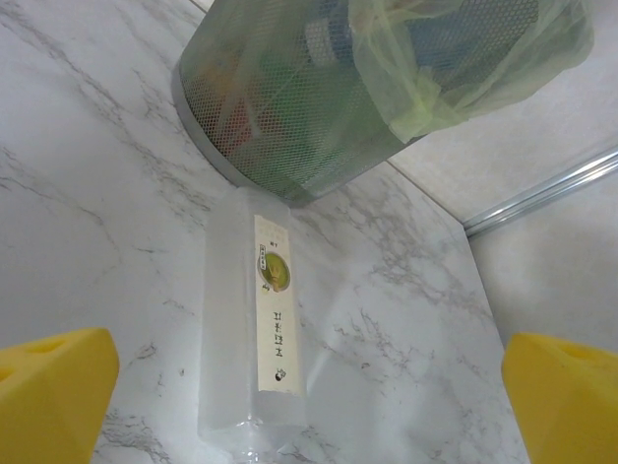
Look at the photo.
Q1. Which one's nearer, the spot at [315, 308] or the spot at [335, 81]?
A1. the spot at [335, 81]

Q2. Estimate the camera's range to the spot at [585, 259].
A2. 70.3 cm

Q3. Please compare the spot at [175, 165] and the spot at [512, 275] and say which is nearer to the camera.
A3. the spot at [175, 165]

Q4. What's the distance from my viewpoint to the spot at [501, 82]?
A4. 27.2 cm

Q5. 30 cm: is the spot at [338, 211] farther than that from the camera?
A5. yes

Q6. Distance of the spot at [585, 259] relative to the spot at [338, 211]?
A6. 52.0 cm

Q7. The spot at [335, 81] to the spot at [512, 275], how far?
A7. 67.7 cm

